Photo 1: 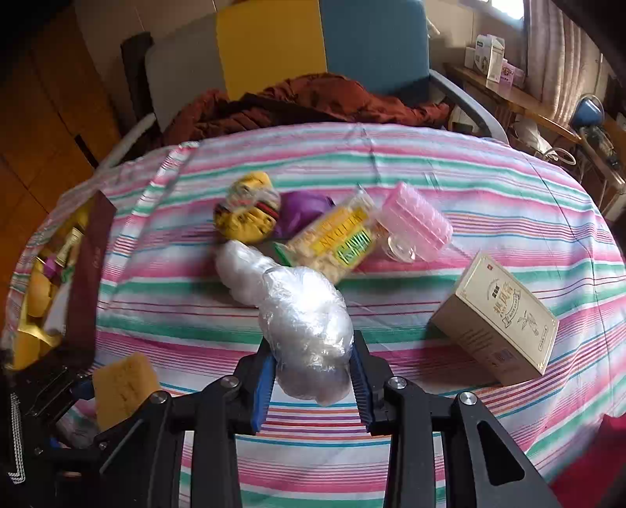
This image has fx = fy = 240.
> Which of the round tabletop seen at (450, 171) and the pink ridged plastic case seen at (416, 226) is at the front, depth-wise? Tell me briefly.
The pink ridged plastic case sits closer.
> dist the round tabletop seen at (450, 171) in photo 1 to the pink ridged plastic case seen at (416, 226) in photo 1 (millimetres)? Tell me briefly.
Roughly 160mm.
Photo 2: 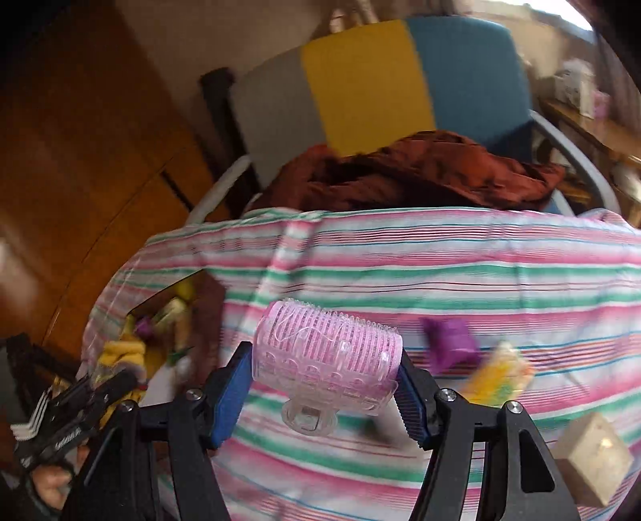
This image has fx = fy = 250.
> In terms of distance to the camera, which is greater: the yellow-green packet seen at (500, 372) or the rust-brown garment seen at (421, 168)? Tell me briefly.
The rust-brown garment is deeper.
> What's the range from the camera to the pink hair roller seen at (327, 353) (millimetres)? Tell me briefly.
Roughly 91mm from the viewpoint.
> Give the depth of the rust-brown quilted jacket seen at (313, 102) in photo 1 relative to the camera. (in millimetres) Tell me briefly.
399mm.
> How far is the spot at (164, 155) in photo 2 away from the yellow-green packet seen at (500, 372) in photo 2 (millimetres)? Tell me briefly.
Estimated: 1510mm.
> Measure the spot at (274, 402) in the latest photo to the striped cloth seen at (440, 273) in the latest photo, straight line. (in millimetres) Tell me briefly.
It's about 243mm.
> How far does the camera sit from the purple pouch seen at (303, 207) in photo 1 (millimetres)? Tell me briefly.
Somewhere near 211mm.
